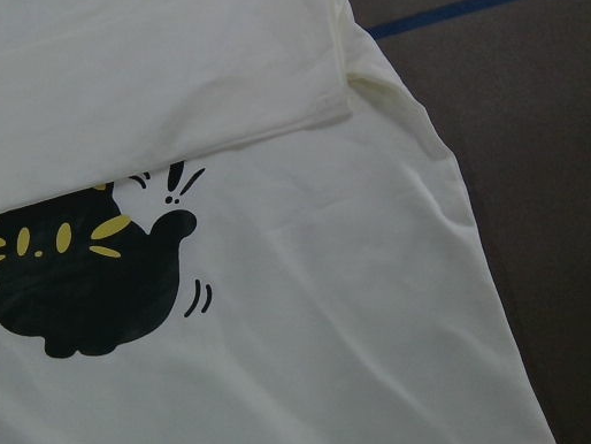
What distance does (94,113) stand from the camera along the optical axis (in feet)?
1.162

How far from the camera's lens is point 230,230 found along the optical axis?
12.01 inches

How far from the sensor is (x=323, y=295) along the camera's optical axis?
0.281 meters

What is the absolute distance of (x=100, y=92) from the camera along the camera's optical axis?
0.359m

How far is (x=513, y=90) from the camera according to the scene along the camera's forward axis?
292mm

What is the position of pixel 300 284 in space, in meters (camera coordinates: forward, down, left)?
(0.285, 0.034, -0.003)

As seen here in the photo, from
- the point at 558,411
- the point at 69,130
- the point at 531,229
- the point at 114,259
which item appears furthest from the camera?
the point at 69,130

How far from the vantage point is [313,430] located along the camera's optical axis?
26.0 centimetres

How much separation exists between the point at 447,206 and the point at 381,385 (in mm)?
97

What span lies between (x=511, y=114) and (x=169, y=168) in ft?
0.657

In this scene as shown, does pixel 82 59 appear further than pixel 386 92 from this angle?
Yes

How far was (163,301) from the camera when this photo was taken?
30.2 cm

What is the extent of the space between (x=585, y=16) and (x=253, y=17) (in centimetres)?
19.6

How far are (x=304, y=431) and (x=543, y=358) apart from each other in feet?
0.387

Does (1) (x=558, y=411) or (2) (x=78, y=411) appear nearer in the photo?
(1) (x=558, y=411)

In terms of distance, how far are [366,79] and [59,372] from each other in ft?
0.808

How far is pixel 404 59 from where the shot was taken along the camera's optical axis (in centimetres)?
31.5

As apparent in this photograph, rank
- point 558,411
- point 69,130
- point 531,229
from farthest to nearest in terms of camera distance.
point 69,130, point 531,229, point 558,411

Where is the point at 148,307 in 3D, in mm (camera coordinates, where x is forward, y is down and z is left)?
(303, 49, 84)

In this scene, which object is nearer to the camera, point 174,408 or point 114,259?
point 174,408

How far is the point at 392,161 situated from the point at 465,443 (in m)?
0.145

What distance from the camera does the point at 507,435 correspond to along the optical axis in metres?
0.239

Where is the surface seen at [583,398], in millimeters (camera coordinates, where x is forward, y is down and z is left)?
(239, 78, -128)
